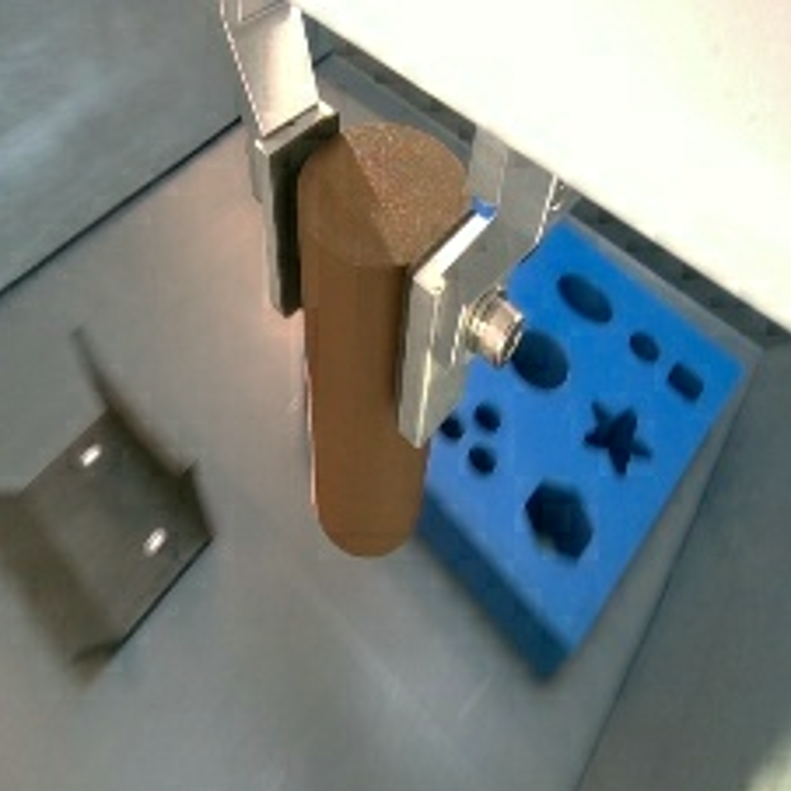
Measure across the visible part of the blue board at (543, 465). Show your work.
Actual span ≈ 23.6 cm
Opposite edges: (469, 589), (650, 290)
Apparent span = √((650 − 469)² + (589 − 290)²) = 350 px
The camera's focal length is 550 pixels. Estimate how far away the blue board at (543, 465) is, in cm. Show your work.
Distance = focal length × actual span / apparent span = 550 × 23.6 / 350 = 37.1 cm
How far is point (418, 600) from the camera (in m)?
0.37
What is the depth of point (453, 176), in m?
0.12
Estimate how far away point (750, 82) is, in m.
0.06
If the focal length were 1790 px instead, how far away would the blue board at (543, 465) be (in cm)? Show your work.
Distance = focal length × actual span / apparent span = 1790 × 23.6 / 350 = 120.7 cm
